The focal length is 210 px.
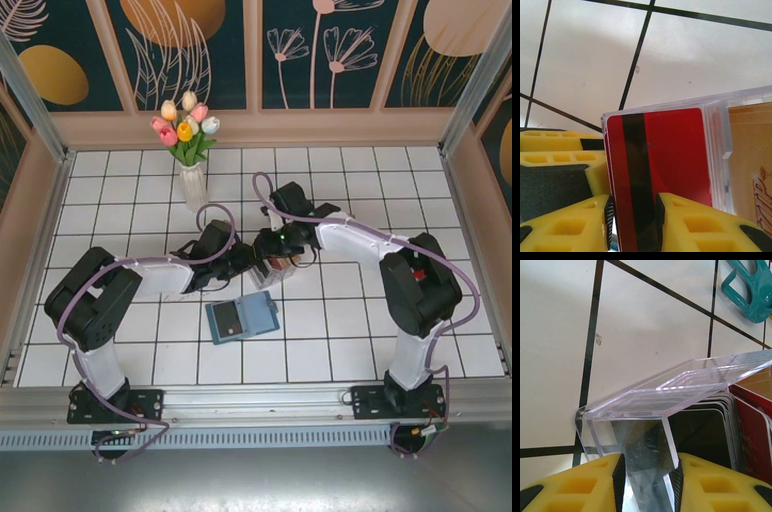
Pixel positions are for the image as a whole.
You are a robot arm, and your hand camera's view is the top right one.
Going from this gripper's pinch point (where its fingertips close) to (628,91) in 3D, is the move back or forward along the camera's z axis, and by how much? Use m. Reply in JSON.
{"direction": "forward", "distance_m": 0.069}

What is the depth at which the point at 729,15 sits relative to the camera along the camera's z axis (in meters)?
0.134

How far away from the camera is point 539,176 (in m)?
0.080

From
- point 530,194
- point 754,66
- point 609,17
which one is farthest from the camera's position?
point 609,17

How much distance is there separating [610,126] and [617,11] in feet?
0.359

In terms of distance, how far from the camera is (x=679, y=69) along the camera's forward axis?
0.482 feet

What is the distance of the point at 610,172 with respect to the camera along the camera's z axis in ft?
0.317

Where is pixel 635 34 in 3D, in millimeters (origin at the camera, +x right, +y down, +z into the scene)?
(-8, -68, 156)

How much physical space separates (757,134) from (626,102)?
100 millimetres

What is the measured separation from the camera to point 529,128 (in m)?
0.142

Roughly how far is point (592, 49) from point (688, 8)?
0.263 feet

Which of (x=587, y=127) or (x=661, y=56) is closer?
(x=661, y=56)

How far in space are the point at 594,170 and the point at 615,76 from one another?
0.307 ft

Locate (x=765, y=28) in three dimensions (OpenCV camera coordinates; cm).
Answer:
(7.0, -5.7, 12.8)

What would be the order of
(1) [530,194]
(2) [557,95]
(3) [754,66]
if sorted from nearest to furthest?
(1) [530,194] → (3) [754,66] → (2) [557,95]

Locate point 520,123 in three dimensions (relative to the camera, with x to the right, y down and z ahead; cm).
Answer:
(-13.2, -0.3, 20.7)

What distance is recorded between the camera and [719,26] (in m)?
0.136

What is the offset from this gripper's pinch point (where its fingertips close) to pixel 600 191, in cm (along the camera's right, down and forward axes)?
(-1.6, -0.5, 0.2)

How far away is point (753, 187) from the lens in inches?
3.54

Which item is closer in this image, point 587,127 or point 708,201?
point 708,201

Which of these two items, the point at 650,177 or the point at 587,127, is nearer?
the point at 650,177

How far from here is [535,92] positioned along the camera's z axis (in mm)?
197

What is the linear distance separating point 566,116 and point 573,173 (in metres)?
0.111

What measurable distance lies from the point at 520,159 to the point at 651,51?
0.368ft

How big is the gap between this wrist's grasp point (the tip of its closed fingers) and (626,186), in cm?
0.9

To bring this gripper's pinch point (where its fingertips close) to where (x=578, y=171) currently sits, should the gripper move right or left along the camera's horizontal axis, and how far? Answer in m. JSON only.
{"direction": "left", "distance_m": 0.024}

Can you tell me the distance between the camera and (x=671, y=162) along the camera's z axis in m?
0.096
